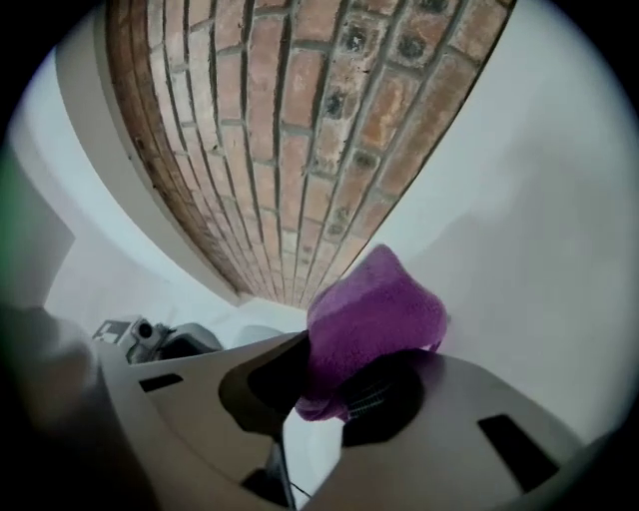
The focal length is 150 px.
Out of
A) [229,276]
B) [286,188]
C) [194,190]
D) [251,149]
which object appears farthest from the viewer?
[229,276]

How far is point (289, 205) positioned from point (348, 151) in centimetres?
17.7

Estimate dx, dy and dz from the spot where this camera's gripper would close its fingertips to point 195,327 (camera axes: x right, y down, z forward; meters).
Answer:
(-0.135, 0.023, 0.020)

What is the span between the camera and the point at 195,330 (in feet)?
0.40

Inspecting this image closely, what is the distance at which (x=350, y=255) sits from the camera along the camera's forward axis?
0.44m

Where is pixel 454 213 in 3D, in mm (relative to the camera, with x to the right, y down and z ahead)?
(145, -51, 133)

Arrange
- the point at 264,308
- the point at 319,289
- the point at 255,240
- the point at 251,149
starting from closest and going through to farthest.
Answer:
1. the point at 251,149
2. the point at 255,240
3. the point at 319,289
4. the point at 264,308

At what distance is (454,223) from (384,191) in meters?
0.15

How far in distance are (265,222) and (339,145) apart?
28.0 centimetres

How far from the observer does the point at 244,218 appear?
15.58 inches

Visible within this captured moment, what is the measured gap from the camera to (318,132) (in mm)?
188

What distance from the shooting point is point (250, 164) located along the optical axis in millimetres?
251

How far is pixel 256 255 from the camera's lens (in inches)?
22.93

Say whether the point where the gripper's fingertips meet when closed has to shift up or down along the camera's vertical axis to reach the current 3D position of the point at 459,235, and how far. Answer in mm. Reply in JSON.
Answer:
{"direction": "up", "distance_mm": 77}

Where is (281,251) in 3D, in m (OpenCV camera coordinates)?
(-0.149, -0.026, 0.506)

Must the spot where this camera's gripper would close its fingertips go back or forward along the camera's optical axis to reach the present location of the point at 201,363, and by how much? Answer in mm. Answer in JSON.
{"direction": "back", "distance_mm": 62}

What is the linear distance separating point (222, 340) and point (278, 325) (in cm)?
51.8

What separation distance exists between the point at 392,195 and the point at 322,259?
305 mm

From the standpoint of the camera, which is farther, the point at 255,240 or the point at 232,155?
the point at 255,240

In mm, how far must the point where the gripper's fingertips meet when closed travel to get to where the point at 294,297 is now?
939

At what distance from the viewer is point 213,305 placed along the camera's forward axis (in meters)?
1.17

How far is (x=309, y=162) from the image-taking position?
0.23 metres

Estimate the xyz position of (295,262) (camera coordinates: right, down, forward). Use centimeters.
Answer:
(-11.0, 1.7, 55.7)

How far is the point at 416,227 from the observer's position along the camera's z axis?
20.1 cm

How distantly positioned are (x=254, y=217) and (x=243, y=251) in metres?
0.25

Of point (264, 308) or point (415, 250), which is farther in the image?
point (264, 308)

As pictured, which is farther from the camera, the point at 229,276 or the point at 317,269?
the point at 229,276
